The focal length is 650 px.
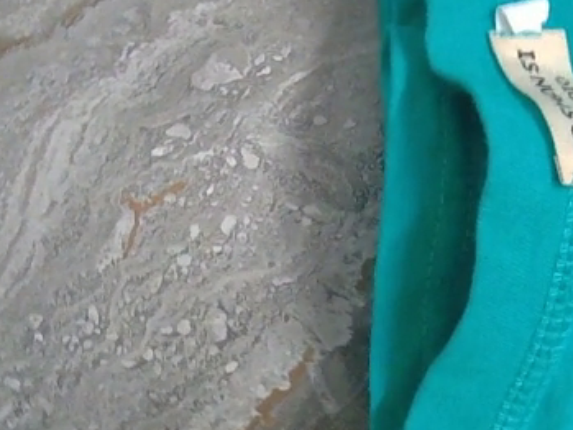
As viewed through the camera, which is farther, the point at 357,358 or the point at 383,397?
the point at 357,358

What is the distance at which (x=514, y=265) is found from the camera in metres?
0.103

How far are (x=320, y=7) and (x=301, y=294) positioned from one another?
0.221 ft

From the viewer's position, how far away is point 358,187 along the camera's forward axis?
0.146m

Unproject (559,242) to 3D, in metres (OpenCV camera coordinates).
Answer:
(0.045, 0.004, 0.103)

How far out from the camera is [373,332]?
0.122 m

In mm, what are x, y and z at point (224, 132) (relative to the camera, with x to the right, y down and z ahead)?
(-14, -19, 149)

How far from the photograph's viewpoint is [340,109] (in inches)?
5.88

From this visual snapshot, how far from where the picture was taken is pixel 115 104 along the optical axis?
15.0 centimetres

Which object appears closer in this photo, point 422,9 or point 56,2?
point 422,9

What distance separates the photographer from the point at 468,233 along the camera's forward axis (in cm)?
12.0

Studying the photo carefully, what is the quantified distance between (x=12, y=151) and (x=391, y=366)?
96 millimetres

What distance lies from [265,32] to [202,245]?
5.2 centimetres

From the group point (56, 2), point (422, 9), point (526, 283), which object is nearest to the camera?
point (526, 283)

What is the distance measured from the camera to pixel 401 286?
0.121 meters

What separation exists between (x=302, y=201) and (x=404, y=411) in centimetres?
5.2

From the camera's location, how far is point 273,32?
0.153 metres

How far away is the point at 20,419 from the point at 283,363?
57 millimetres

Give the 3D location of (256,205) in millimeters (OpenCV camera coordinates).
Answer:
(-6, -2, 146)

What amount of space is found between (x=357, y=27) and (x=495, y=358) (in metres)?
0.085

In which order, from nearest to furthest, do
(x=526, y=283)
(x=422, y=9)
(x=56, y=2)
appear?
(x=526, y=283) < (x=422, y=9) < (x=56, y=2)

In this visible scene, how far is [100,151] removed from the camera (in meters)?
0.148

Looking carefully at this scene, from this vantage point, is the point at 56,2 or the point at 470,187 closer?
the point at 470,187
